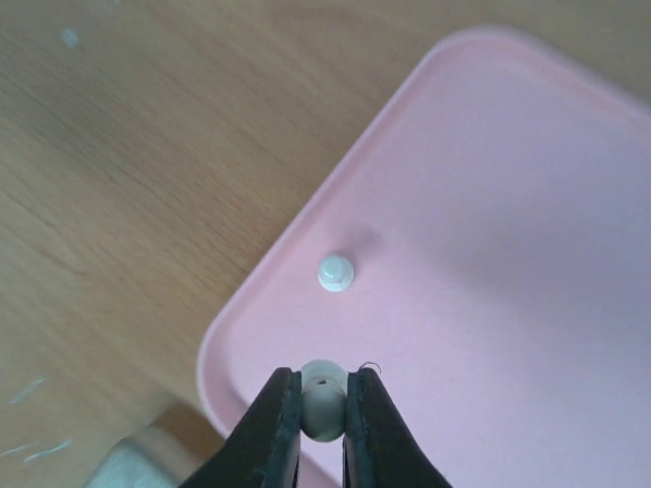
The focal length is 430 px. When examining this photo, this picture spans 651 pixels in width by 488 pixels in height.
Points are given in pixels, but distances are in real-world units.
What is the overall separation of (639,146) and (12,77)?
0.321m

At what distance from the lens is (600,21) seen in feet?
0.681

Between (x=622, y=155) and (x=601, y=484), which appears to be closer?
(x=601, y=484)

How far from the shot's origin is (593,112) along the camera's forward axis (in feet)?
0.644

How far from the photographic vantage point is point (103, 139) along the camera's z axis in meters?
0.219

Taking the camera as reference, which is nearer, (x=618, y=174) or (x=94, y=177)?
(x=618, y=174)

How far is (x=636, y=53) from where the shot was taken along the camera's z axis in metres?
0.203

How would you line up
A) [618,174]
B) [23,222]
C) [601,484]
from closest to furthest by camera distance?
[601,484] < [618,174] < [23,222]

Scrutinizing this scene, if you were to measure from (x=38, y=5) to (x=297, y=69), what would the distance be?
157mm

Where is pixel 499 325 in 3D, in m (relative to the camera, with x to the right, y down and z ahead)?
(0.075, 0.035, 0.184)

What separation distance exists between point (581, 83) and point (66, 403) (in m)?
0.281

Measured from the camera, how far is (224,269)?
202 mm

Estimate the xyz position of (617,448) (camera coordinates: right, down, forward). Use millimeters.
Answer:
(118, 82, 172)

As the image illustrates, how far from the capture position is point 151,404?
19.3 cm

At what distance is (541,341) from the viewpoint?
0.596 ft

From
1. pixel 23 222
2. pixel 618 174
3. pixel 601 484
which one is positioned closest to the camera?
pixel 601 484

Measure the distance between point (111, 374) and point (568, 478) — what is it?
0.202 meters

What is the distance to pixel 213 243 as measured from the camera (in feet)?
0.671

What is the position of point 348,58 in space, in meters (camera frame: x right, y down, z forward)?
(0.012, -0.095, 0.216)

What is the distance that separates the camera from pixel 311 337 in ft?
0.624

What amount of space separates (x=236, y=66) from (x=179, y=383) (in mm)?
160

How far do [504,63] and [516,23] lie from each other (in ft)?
0.089

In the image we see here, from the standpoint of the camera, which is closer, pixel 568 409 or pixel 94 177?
pixel 568 409
